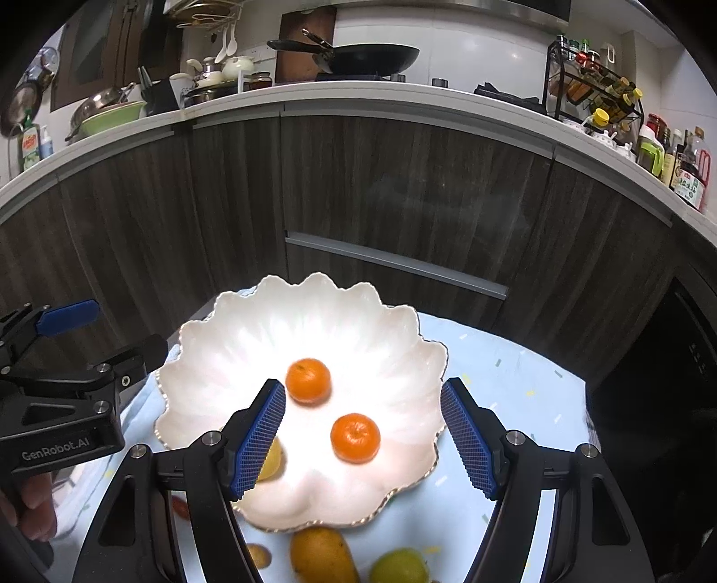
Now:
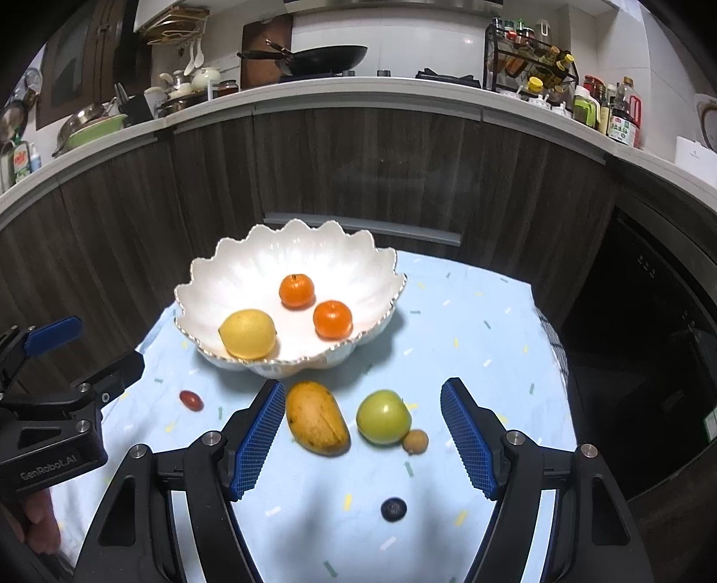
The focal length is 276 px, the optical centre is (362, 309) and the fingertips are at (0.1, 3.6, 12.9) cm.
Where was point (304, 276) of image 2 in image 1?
[321, 365]
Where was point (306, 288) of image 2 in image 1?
[322, 380]
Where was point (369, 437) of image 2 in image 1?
out of view
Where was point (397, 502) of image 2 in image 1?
out of view
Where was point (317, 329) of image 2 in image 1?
[335, 449]
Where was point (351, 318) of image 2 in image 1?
[379, 440]
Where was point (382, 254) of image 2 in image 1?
[427, 348]
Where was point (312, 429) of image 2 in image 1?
out of view
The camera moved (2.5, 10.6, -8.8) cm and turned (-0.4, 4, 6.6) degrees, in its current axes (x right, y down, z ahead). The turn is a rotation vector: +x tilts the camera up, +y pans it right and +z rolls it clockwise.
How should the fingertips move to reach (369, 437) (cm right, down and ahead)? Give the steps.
Same point in image 1: out of view, so can't triangulate
Depth ≈ 21.7 cm
Right of the camera ≈ 0.5 cm
Down from the camera ≈ 10.8 cm
Offset = (right, down, depth) - fingertips = (0.5, 10.8, 21.7) - (0.1, 3.6, 12.9) = (0.4, 7.2, 8.8) cm
Would the fingertips close on that exact spot? no
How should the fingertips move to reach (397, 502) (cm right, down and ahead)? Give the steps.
Same point in image 1: out of view, so can't triangulate
Depth ≈ 17.9 cm
Right of the camera ≈ 2.8 cm
Down from the camera ≈ 15.3 cm
Offset = (right, down, depth) - fingertips = (2.8, 15.3, 17.9) - (0.1, 3.6, 12.9) = (2.7, 11.7, 5.0) cm
Would the fingertips close on that exact spot? no
